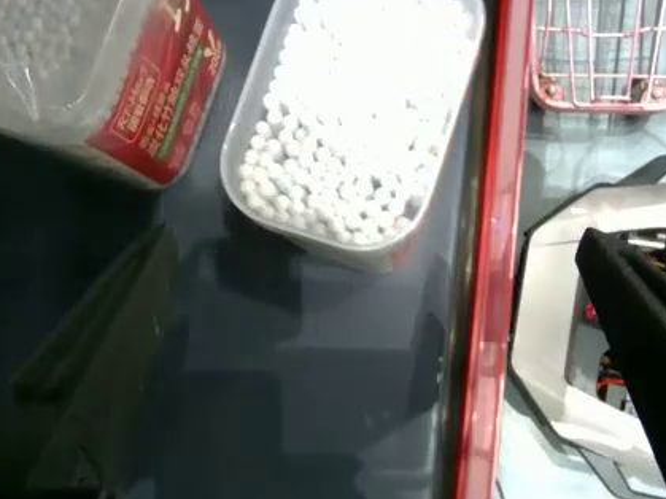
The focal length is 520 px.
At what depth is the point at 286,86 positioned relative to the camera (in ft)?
0.475

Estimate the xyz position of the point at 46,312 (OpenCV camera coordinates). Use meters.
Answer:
(-0.131, 0.029, 0.239)

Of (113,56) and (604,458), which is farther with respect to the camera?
(604,458)

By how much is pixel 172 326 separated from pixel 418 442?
0.382 feet

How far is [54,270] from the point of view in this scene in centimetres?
24.1

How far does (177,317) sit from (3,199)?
0.104 m

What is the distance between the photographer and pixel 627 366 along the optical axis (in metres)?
0.103

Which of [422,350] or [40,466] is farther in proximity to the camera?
[422,350]

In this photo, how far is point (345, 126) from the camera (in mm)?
144

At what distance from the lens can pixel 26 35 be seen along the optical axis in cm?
15.8

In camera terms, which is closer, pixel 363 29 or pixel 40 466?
pixel 40 466

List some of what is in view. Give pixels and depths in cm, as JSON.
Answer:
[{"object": "shelf", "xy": [309, 388], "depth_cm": 21.8}]

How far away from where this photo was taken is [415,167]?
14.5cm

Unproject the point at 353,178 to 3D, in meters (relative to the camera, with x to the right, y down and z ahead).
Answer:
(0.006, -0.019, 0.143)

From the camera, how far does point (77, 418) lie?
0.262 ft

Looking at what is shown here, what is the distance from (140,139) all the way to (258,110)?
6.7 cm

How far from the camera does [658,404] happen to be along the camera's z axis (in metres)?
0.093
